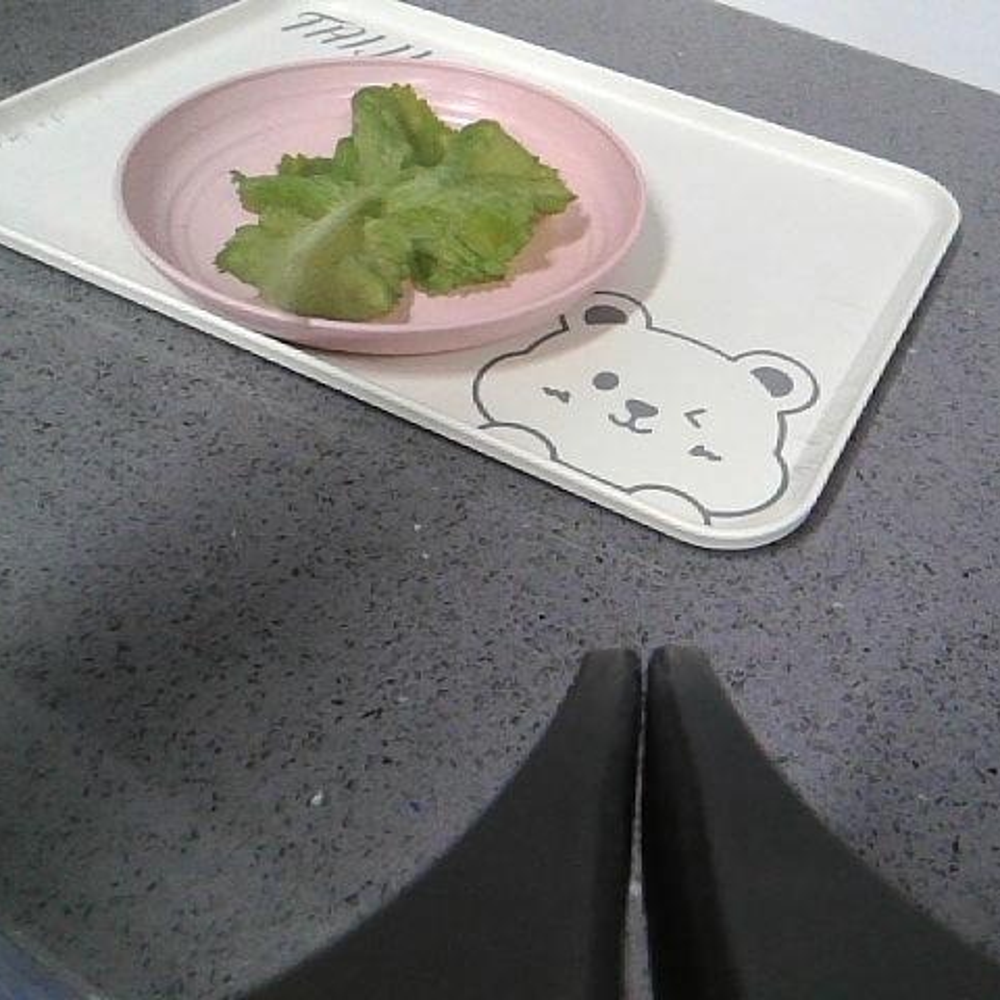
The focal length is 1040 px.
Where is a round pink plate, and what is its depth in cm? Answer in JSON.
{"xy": [182, 209], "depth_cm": 40.9}
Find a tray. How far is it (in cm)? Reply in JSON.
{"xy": [692, 401], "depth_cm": 38.4}
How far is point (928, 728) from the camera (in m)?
0.299
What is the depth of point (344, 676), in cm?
28.4
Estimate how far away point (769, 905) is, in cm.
7.0
